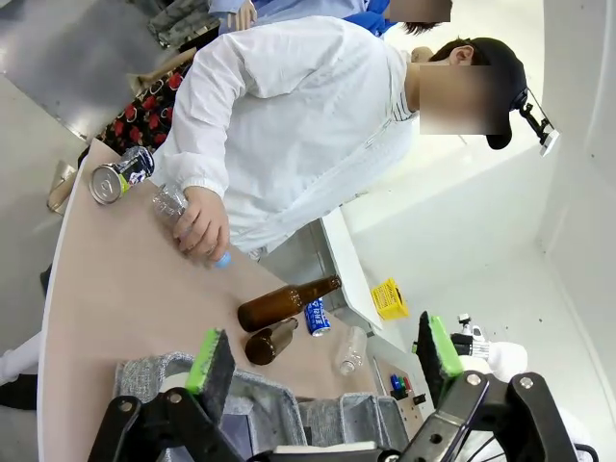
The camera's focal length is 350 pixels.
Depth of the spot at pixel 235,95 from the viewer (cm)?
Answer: Roughly 57.0 cm.
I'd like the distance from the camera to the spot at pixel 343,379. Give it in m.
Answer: Depth: 0.923 m.
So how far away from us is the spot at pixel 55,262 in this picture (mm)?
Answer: About 307 mm.
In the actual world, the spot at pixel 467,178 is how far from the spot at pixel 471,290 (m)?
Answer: I'd say 1.689 m.
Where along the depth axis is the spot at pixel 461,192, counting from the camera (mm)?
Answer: Maybe 2463 mm.
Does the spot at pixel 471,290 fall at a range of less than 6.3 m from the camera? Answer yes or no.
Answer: Yes
